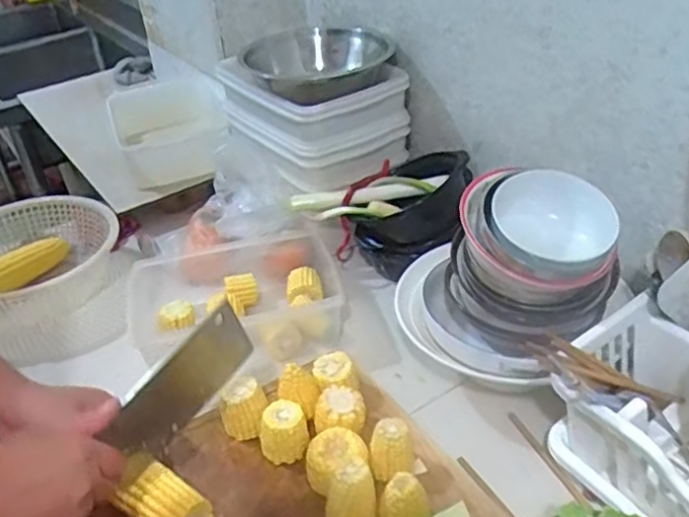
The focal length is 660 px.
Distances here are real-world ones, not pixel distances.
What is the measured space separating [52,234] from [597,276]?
39.17 inches

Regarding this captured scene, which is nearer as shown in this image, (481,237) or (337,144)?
(481,237)

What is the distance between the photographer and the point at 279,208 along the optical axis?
3.367 ft

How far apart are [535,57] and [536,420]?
1.524 feet

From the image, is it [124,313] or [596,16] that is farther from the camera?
[124,313]

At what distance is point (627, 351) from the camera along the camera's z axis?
75.3 centimetres

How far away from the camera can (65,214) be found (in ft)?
4.065

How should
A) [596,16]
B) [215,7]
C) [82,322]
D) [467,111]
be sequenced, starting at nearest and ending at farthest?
1. [596,16]
2. [467,111]
3. [82,322]
4. [215,7]

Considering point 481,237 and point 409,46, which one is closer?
point 481,237

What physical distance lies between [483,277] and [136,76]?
4.390ft

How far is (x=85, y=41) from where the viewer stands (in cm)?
250.8

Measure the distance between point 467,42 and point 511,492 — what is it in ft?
1.989

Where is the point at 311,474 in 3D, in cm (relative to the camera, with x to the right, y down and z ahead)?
(-3.6, 23.4, 71.9)

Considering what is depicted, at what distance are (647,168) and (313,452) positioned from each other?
0.519 m

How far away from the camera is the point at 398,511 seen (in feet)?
2.127

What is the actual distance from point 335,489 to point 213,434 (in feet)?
0.727

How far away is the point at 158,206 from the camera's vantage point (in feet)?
4.258

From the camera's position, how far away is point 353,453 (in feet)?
2.302

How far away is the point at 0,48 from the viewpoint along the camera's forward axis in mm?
2391

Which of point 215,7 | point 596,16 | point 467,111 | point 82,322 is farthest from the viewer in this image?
point 215,7

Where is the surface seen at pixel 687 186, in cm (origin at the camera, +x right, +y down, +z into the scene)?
(39.2, -8.2, 75.6)

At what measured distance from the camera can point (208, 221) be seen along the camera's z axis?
1138mm

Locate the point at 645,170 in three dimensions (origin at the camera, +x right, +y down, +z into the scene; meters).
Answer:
(0.366, -0.107, 0.805)
